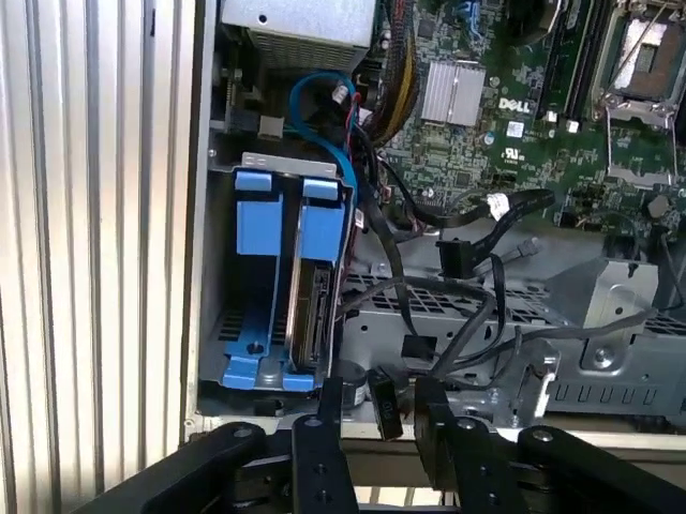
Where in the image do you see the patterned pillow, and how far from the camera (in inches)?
not in the image
How far from point (417, 427) is point (194, 488) in inches? Number only.
3.0
Find the flat silver-grey hard disk. Give the pixel, then the depth in inches.
(308, 311), 8.8 inches
How distant is point (580, 217) from point (444, 235) in inches? Number only.
4.8
